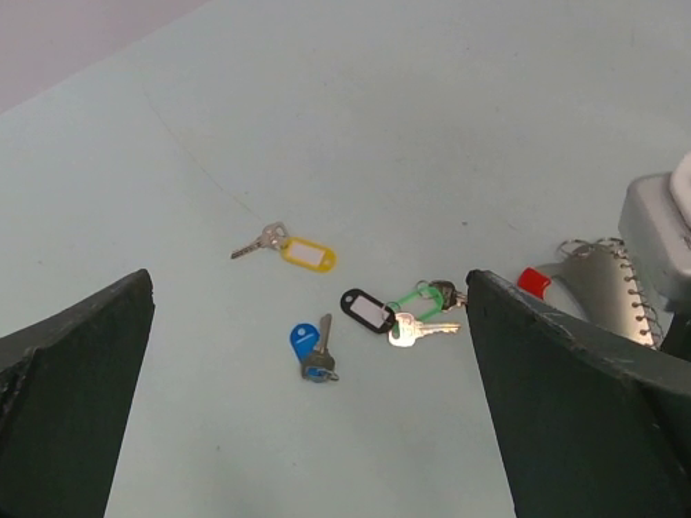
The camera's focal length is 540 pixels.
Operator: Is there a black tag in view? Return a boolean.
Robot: True
